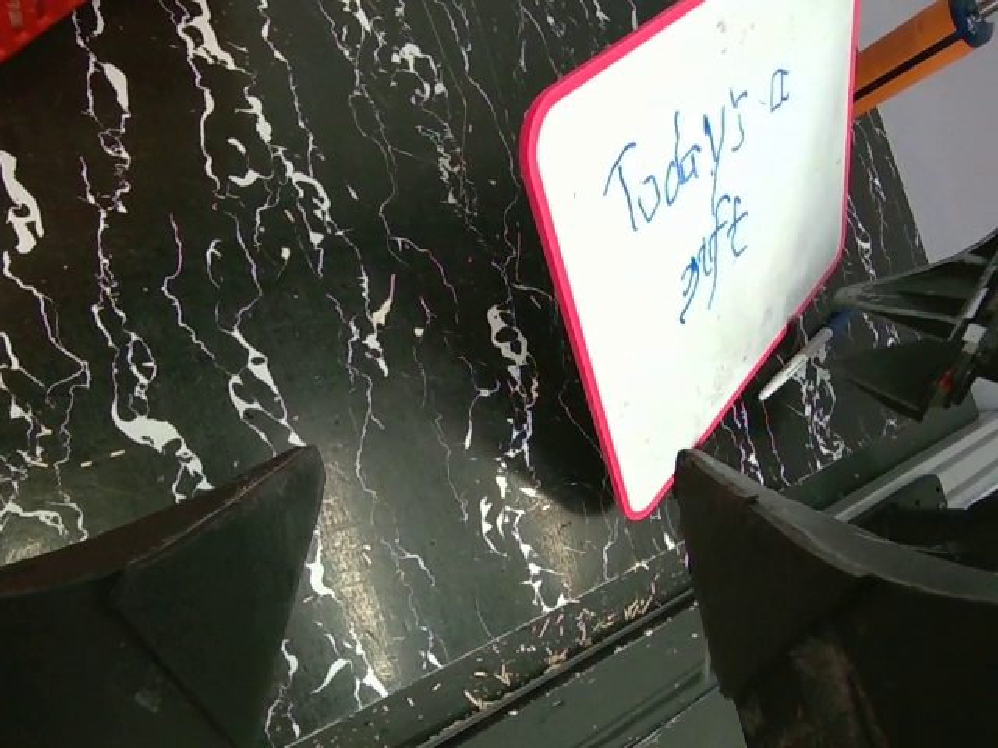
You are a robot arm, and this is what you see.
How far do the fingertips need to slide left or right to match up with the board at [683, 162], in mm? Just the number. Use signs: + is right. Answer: 99
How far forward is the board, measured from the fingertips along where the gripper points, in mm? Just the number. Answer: 218
